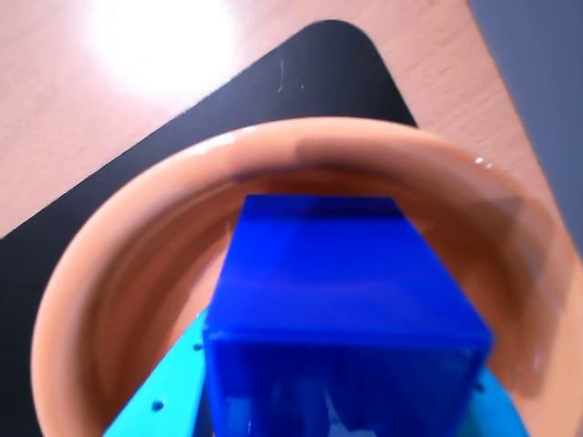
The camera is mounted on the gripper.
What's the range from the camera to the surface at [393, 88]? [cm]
About 5.5 centimetres from the camera.
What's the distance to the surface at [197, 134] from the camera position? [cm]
The depth is 6.0 centimetres.
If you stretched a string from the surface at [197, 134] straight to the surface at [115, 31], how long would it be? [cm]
About 2.4 centimetres, straight-line.
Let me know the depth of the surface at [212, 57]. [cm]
I'd estimate 5.8 centimetres.
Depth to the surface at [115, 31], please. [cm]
About 5.9 centimetres from the camera.
